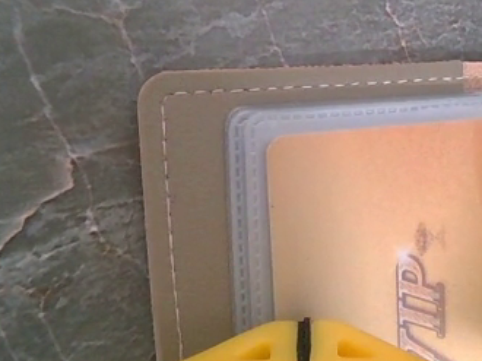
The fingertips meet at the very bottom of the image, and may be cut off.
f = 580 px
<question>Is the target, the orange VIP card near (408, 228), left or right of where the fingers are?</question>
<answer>Right</answer>
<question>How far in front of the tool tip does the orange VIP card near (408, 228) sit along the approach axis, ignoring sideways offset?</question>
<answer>Approximately 0.016 meters</answer>
